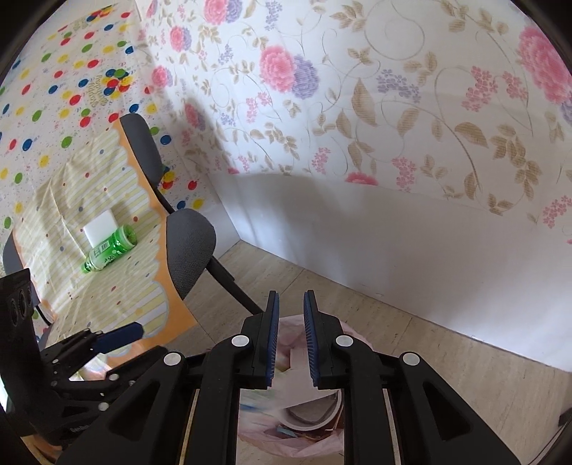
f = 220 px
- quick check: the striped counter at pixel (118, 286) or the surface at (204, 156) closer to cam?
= striped counter at pixel (118, 286)
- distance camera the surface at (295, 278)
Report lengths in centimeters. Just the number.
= 82.4
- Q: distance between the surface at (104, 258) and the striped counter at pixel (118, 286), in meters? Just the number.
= 0.178
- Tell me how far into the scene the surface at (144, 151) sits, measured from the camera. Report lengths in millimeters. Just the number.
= 460
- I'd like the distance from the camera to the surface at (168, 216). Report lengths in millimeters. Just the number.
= 505
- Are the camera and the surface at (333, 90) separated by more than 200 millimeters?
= Yep
